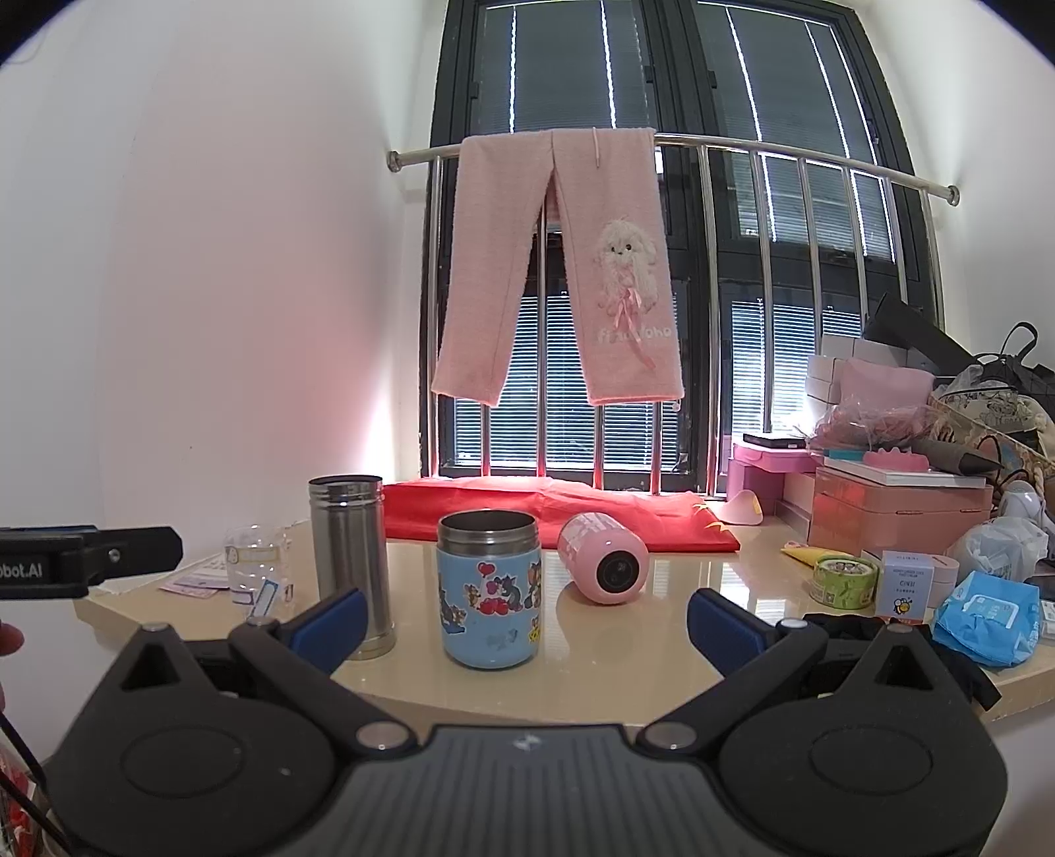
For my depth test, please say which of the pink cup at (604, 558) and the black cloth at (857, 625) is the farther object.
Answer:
pink cup
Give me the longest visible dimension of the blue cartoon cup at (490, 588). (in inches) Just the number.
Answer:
5.2
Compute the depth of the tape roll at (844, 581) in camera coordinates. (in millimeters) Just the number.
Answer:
436
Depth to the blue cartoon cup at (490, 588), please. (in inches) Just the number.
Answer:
13.5
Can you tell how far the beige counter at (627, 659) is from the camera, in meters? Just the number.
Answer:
0.378
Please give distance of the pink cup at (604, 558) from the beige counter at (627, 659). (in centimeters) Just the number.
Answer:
12.0
